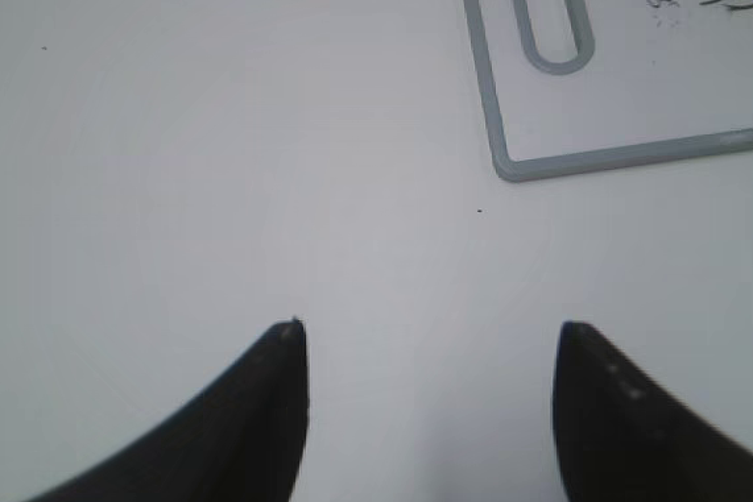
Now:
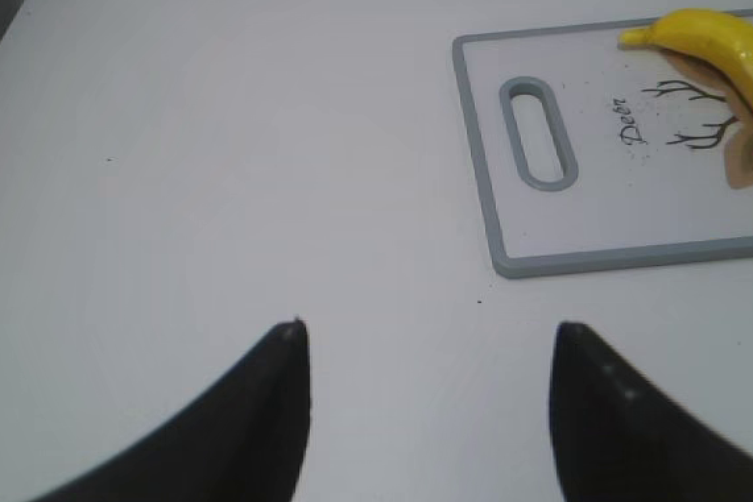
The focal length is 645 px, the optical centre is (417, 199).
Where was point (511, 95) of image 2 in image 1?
out of view
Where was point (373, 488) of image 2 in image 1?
[374, 419]
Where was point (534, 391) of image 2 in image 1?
[539, 313]
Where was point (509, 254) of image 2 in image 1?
[512, 157]
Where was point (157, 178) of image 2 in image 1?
[104, 70]
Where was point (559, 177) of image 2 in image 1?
[572, 55]
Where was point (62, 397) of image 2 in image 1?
[41, 334]
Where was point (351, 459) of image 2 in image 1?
[350, 390]
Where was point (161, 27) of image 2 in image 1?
out of view
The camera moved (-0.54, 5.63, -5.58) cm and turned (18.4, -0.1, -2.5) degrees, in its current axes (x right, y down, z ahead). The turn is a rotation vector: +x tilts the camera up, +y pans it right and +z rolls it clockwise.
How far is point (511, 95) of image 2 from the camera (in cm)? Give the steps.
Match in image 1: out of view, so can't triangulate
Estimated depth ≈ 48.5 cm
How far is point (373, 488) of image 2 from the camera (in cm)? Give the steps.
Match in image 1: (374, 419)
Lens distortion: small
With the camera's turn undone = (374, 419) rotated by (-18.4, 0.1, 2.5) degrees = (351, 686)
Shift in y = 686 - 488 = 198 px
Pixels from centre = 686 - 199 = 487 px
Depth = (focal length × move down - pixels from centre × move ahead) / shift = (645 × 5.63 - 487 × (-5.58)) / 198 = (3631.35 - (-2717.46)) / 198 = 6348.81 / 198 = 32.1 cm
